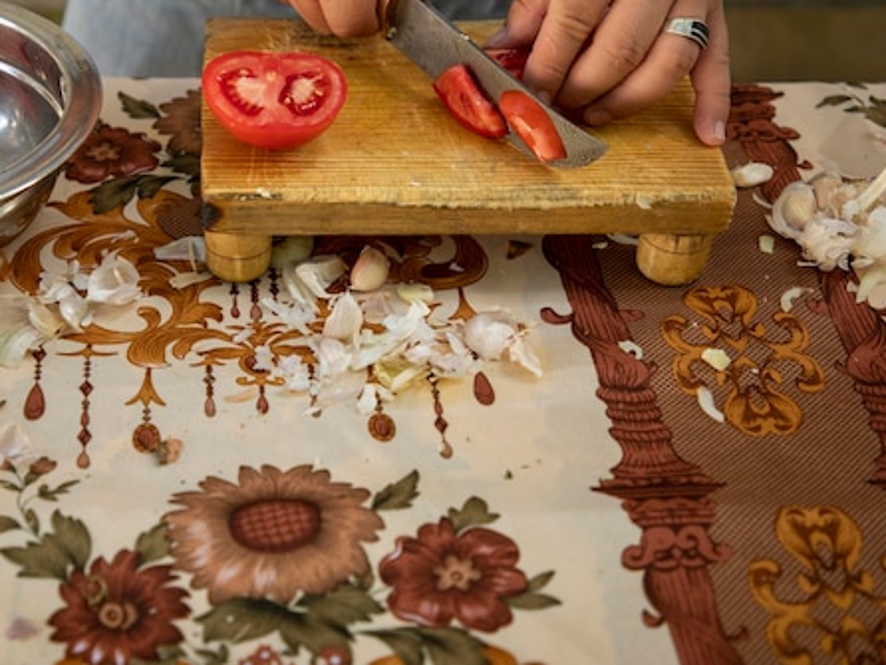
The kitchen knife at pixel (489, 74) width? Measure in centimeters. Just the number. 3.1
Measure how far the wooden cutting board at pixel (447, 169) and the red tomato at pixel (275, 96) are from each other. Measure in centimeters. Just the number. 9.7
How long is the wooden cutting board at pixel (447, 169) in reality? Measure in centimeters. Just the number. 27.4
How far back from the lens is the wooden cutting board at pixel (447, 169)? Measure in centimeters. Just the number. 106.7
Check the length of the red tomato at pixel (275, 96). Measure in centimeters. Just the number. 7.3
